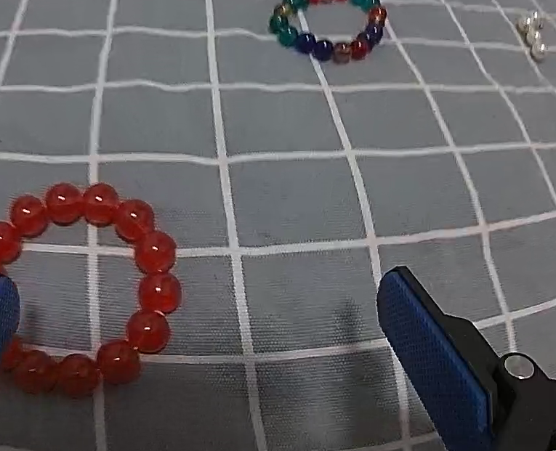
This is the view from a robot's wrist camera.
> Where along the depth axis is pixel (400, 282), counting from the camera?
Maybe 110 mm.
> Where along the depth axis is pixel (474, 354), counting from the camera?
Maybe 82 mm.
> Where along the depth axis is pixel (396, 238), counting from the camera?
Maybe 161 mm.
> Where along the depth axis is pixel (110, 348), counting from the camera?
Maybe 129 mm.
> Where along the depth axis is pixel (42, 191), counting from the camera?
Maybe 145 mm.
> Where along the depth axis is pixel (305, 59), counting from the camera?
Maybe 195 mm.
